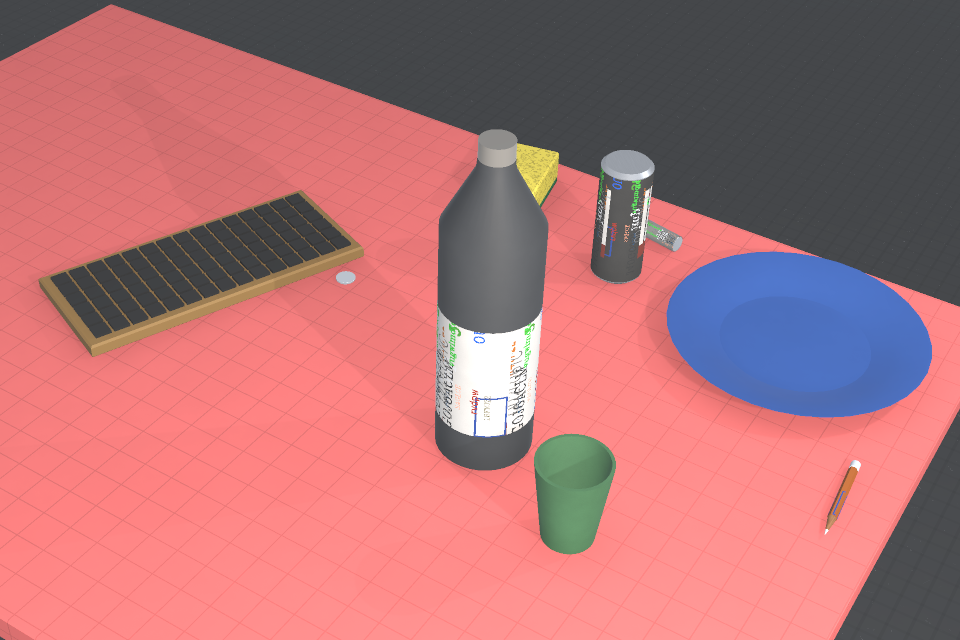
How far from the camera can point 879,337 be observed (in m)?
1.40

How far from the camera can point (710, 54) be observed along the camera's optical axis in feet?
11.58

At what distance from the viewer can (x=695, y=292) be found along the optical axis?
56.27 inches

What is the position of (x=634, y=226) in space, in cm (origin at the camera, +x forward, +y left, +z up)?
(141.5, -15.4, 9.3)

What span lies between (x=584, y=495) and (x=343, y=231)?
50.0 cm

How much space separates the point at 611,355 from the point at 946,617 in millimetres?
1050

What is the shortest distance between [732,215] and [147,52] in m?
1.51

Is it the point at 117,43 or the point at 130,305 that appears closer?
the point at 130,305

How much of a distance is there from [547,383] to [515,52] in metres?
2.28

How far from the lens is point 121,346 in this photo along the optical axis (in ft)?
4.45

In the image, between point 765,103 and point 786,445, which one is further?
point 765,103

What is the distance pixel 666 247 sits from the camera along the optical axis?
4.950 ft

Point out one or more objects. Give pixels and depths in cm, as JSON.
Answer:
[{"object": "bottle", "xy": [489, 311], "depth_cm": 113.3}, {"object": "cup", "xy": [568, 507], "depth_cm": 112.6}]

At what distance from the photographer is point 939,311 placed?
4.740ft

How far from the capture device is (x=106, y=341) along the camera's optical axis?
134.3 cm

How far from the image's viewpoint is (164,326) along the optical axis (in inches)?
54.09

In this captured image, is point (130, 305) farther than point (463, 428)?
Yes

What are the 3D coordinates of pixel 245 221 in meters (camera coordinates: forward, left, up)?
(1.501, 0.249, 0.104)
